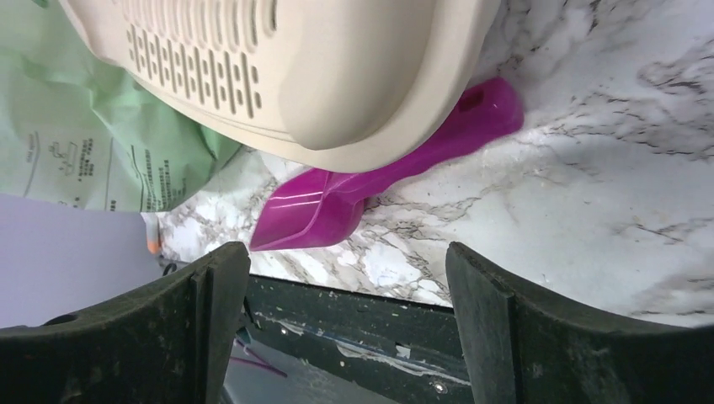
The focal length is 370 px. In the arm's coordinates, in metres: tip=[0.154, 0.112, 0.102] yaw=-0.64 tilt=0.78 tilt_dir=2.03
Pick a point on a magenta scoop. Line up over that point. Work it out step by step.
Magenta scoop: pixel (298, 206)
Going straight down, the gripper lands at: (457, 173)
Gap right in the picture ≈ -0.107 m
Gap up in the picture ≈ -0.051 m
Picture right, in the arm's axes = (cos(yaw), sin(yaw)) = (cos(-0.64), sin(-0.64)) = (0.802, -0.597)
Picture up, in the arm's axes = (-sin(yaw), cos(yaw)) = (0.597, 0.802)
Move = gap right × picture right + gap up × picture up = -0.107 × (0.802, -0.597) + (-0.051) × (0.597, 0.802) = (-0.116, 0.023) m
Target = tip + move = (0.154, 0.112) + (-0.116, 0.023) = (0.038, 0.135) m
Length of the move = √((-0.116)² + 0.023²) = 0.118 m
Lined up to begin with (within 0.02 m)? 0.118 ≥ 0.02, so no
